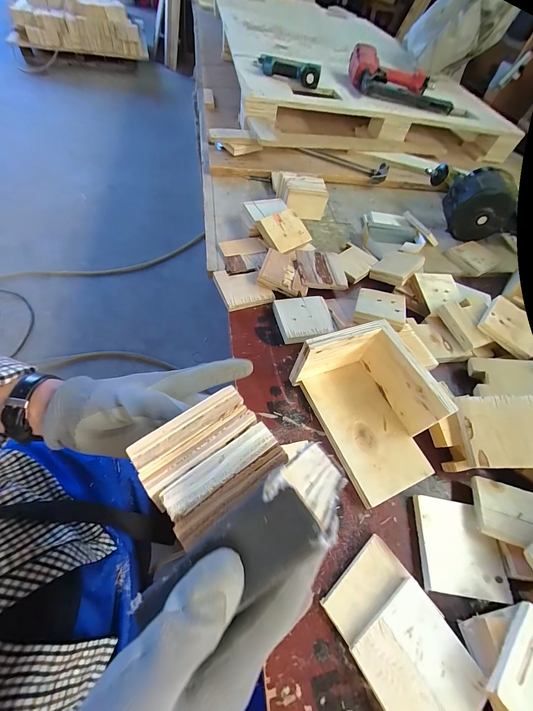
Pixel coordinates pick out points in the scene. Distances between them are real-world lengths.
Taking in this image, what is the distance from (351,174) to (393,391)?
668mm

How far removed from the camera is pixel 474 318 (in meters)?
0.49

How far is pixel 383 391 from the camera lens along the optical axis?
1.321 feet

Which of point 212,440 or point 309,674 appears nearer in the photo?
point 212,440

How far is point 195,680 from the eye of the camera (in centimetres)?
13.4

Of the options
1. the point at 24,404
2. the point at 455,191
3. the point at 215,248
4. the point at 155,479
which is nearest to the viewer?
the point at 155,479

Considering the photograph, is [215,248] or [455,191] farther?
[455,191]

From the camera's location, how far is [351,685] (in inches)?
10.08

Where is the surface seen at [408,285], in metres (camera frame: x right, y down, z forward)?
(0.273, -0.135, 0.550)

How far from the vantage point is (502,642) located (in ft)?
0.84

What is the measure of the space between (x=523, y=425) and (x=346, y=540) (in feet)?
0.84

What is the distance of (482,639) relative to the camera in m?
0.26

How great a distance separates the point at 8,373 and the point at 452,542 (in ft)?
1.58

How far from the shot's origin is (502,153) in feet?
3.11

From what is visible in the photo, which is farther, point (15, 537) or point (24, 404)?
point (15, 537)

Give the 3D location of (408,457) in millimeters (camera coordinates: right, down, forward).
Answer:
(180, 130, 362)

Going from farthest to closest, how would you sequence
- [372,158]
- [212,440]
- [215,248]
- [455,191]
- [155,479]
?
[372,158] → [455,191] → [215,248] → [212,440] → [155,479]

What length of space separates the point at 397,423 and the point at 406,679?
24.0 cm

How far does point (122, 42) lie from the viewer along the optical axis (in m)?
1.71

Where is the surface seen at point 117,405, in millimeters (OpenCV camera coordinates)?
(-120, 41, 230)

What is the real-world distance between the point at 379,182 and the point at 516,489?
0.75 m

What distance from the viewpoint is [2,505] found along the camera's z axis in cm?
29.9

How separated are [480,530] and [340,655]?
0.645 feet
